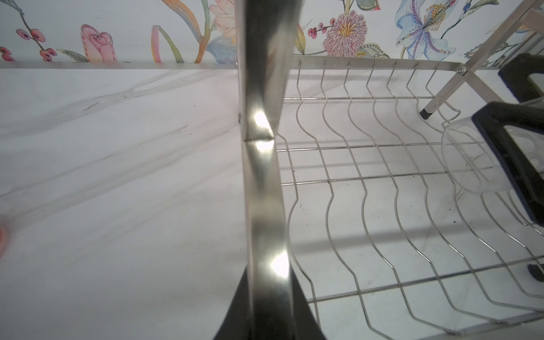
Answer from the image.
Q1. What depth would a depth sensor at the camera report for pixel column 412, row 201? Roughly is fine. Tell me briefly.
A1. Estimated at 0.24 metres.

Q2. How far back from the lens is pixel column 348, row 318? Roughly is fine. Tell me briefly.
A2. I'd estimate 0.17 metres.

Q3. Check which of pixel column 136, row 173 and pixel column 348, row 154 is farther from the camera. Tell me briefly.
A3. That's pixel column 348, row 154.

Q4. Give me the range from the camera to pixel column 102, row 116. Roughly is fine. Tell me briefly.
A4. Looks like 0.26 metres.

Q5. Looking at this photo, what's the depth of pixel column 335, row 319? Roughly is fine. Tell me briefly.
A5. Its depth is about 0.17 metres.

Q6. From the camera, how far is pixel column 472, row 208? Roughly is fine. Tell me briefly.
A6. Close to 0.24 metres.

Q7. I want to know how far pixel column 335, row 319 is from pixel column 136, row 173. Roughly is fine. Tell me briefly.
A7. That's roughly 0.25 metres.

